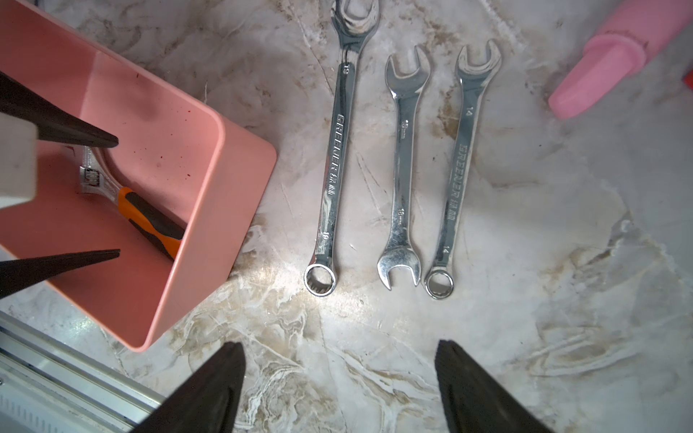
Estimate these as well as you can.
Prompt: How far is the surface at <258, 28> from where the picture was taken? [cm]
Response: 20.6 cm.

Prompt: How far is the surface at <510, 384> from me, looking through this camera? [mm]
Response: 192 mm.

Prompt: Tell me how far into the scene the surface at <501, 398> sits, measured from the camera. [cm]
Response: 6.5 cm.

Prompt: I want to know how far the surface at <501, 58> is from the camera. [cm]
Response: 17.2 cm.

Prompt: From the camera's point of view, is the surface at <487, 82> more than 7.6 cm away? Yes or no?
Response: Yes.

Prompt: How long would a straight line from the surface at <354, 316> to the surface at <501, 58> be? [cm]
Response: 21.7 cm.

